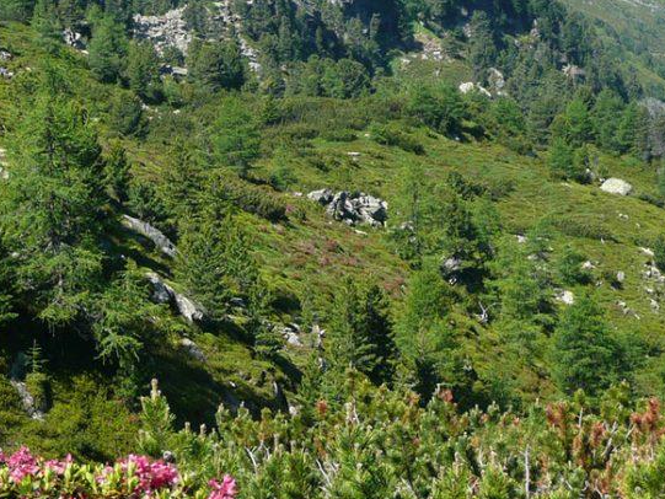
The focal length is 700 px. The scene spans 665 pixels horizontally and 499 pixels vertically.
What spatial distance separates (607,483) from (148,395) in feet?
65.0

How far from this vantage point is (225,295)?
41060 mm

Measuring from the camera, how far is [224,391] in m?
34.5

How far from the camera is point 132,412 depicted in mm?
28582

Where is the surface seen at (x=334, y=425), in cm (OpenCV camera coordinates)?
(2, 453, 1878)

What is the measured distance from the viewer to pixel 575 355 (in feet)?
168

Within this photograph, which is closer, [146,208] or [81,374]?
[81,374]

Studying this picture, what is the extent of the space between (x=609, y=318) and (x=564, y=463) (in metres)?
54.5

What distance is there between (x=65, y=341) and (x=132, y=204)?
23.6 metres

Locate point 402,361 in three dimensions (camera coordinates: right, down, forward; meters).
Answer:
(4.25, 6.85, 44.69)

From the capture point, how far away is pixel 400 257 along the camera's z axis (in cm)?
7324

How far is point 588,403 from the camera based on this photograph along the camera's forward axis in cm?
2015

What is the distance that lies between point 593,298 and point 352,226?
29.6 metres

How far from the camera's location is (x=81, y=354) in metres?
29.5

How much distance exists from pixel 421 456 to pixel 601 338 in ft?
130

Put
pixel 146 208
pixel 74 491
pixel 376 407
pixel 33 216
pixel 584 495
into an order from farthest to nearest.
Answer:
pixel 146 208
pixel 33 216
pixel 376 407
pixel 584 495
pixel 74 491

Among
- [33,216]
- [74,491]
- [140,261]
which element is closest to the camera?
[74,491]

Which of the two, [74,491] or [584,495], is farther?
[584,495]

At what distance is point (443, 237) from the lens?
72.2 metres

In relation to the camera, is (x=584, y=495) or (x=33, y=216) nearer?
(x=584, y=495)

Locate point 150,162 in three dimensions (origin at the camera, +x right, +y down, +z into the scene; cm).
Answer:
(-1911, -910, 7138)

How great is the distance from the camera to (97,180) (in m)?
35.3

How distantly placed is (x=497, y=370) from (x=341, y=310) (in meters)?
16.0
